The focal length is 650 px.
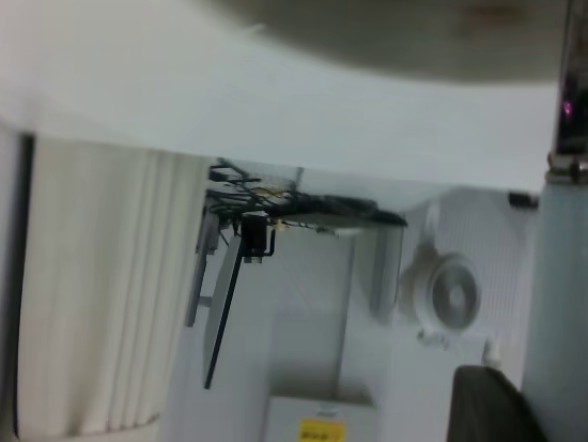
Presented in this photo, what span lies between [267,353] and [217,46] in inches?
87.35

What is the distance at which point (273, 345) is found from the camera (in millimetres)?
2491

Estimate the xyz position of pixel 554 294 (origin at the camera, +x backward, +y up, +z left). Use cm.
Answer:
(-11.0, -1.2, -4.3)

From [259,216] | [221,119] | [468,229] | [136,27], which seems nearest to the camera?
[136,27]

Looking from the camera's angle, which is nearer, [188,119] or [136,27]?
[136,27]

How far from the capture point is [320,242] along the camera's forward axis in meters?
2.520

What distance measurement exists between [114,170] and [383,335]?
2.023m

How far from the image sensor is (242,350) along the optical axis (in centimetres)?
246.8

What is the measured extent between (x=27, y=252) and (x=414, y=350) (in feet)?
6.901

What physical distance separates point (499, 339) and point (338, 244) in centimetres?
67.8

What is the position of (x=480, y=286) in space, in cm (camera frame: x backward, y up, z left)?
(-214.5, -21.4, -60.7)

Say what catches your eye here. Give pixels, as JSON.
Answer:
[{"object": "blue spoon", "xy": [568, 296]}]

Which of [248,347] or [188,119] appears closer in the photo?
[188,119]

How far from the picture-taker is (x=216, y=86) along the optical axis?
1.397 feet

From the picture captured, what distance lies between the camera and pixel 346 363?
2.536 m

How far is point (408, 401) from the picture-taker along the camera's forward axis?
8.400ft

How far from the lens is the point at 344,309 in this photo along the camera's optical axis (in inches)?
99.97

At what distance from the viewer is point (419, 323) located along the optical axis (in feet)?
7.195
